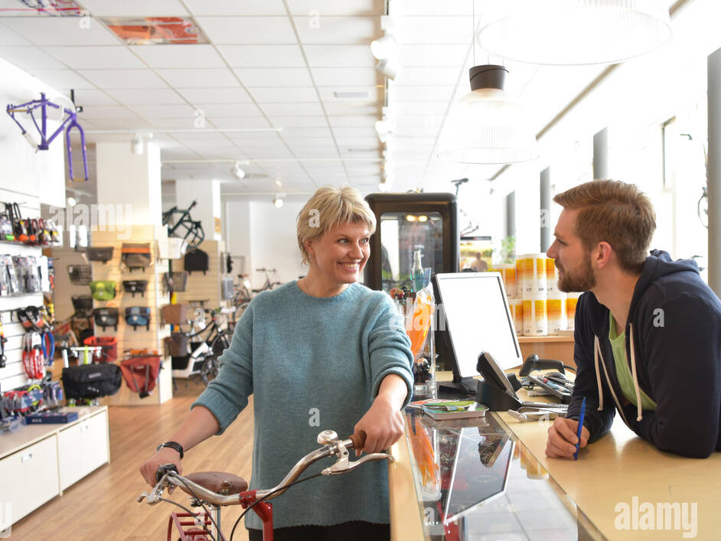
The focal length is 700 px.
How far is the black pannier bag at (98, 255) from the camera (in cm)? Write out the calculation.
Edge pixels: (86, 254), (113, 254)
Actual size ~ 35.1 cm
Size in the image = 113 - 86 = 27 px
Distance = focal length * actual size / size in the image = 700 * 35.1 / 27 = 910.0 cm
